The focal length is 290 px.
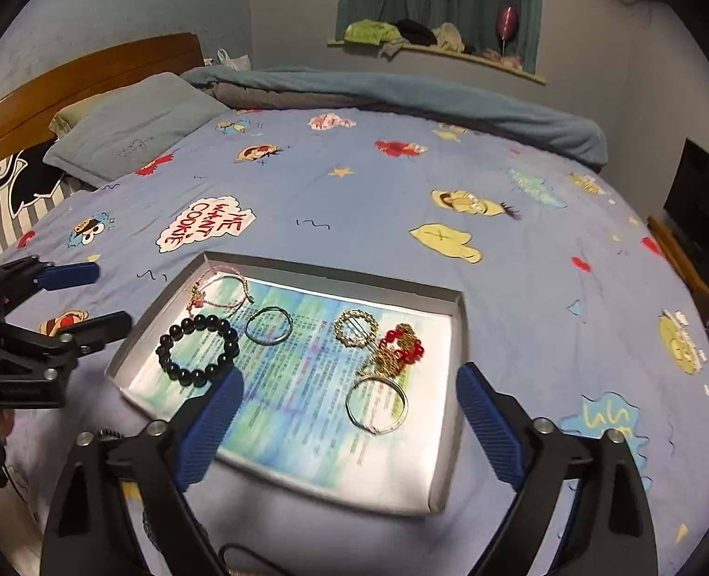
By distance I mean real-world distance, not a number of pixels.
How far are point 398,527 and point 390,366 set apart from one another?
5.22 inches

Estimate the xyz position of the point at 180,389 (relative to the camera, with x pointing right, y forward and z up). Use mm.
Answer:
(-156, 212, -91)

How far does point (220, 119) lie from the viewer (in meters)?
0.85

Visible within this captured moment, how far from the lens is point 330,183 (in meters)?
0.48

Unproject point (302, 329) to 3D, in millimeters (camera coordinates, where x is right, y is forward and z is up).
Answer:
(-49, 266, -39)

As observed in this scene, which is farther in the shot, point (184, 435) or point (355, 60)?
point (355, 60)

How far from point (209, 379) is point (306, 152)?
1.792 ft

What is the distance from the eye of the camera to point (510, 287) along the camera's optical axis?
0.30 metres

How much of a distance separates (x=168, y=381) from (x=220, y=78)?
1310 mm

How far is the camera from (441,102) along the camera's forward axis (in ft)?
2.77

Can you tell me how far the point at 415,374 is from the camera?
0.751 ft

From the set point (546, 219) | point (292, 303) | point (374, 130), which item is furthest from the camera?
point (374, 130)

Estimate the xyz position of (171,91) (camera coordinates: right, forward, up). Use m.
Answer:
(-0.723, 0.767, 0.791)

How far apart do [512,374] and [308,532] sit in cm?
21.2

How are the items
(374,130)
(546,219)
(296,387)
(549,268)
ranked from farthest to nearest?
1. (374,130)
2. (546,219)
3. (549,268)
4. (296,387)

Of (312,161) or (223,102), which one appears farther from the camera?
(223,102)

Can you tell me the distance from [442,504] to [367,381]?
0.12 m

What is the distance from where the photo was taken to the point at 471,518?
14.1 centimetres

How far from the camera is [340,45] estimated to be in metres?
1.55

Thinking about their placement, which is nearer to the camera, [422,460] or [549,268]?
[422,460]

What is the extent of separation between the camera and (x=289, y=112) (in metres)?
0.88

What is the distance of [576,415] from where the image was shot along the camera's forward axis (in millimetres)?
187

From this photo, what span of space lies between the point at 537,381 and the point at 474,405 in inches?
7.23
